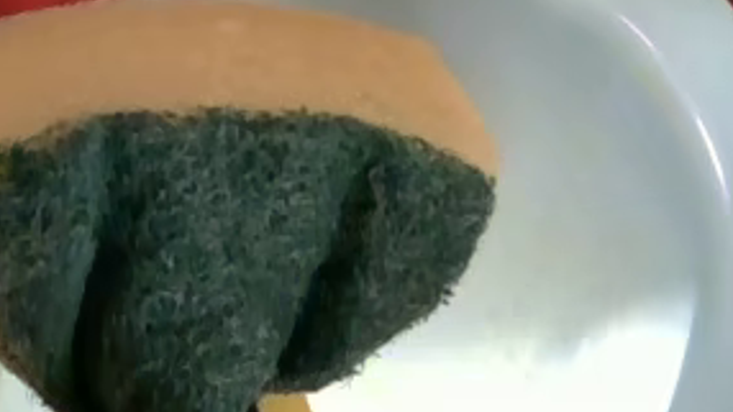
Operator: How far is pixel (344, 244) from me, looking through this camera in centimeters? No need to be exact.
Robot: around 8 cm
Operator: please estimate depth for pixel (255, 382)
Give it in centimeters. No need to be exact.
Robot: around 8 cm
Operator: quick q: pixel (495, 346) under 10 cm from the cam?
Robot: no
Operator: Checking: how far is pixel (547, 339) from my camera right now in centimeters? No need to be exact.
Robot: around 21 cm
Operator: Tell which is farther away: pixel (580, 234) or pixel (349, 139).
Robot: pixel (580, 234)
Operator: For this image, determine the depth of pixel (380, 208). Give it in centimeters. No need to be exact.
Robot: around 8 cm
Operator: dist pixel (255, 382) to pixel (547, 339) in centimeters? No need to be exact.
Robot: around 14 cm
